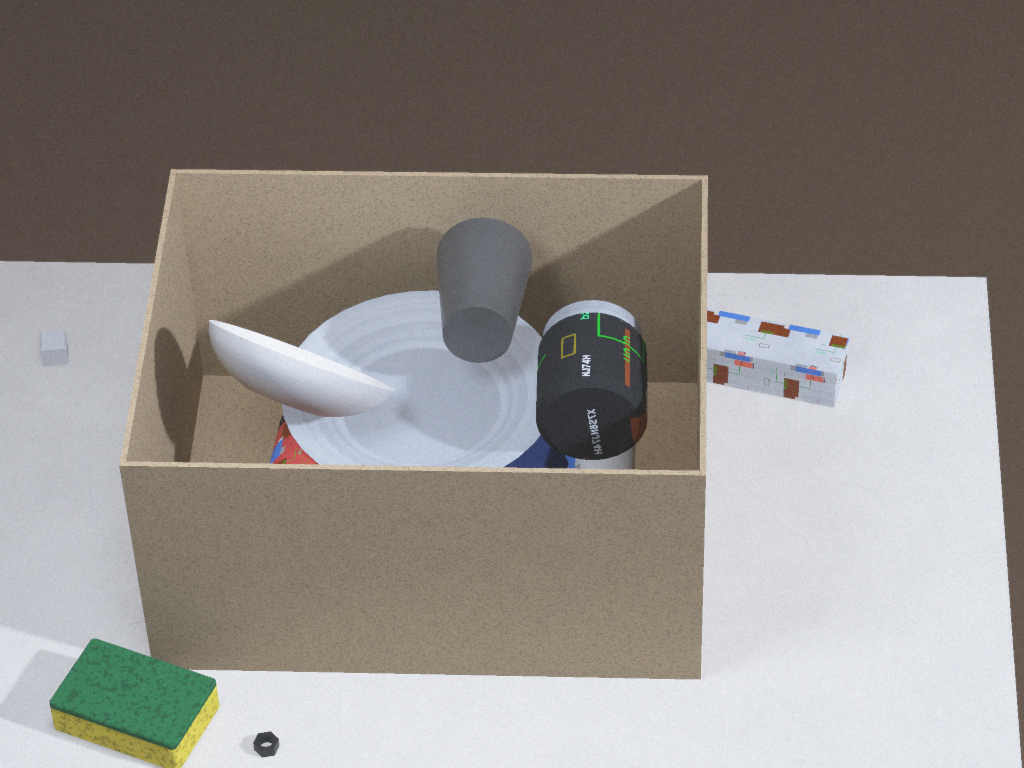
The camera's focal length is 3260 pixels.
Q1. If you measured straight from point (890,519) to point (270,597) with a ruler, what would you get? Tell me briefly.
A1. I'd say 48 centimeters.

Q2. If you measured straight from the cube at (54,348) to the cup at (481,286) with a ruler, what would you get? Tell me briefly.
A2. I'd say 41 centimeters.

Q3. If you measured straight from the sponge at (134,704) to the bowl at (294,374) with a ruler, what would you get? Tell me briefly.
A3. I'd say 27 centimeters.

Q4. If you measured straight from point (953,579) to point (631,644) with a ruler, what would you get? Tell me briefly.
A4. I'd say 26 centimeters.

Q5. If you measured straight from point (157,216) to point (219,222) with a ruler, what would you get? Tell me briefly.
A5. I'd say 140 centimeters.

